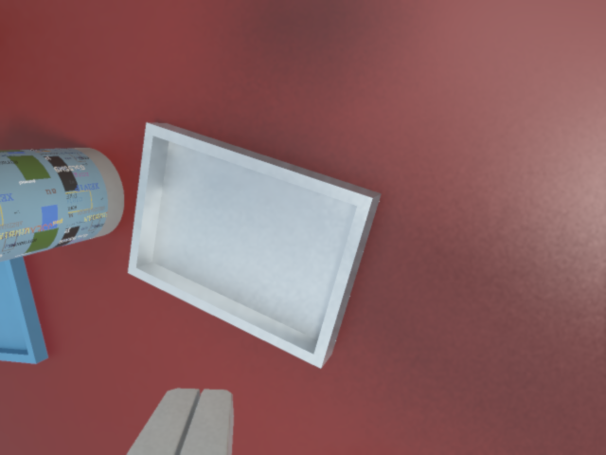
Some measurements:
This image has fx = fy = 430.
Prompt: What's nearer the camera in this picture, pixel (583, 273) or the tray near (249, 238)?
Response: pixel (583, 273)

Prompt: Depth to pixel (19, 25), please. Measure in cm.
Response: 32.8 centimeters

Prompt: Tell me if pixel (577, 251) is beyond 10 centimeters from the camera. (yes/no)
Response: yes

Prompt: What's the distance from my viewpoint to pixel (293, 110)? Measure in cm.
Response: 25.0 centimeters

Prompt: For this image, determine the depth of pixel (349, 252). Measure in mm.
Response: 233 millimeters

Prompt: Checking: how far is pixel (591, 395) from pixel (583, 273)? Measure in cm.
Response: 6.4 centimeters

